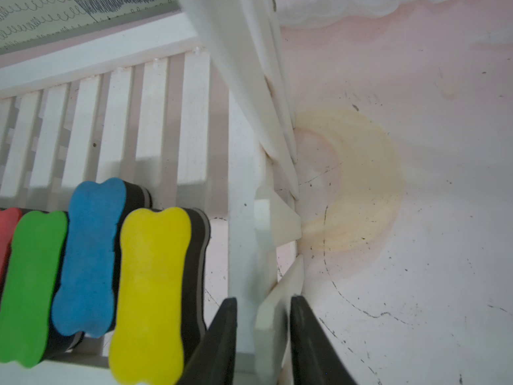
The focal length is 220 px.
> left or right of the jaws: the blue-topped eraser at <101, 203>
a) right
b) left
b)
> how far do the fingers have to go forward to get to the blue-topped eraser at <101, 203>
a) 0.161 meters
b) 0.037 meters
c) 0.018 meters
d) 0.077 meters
b)
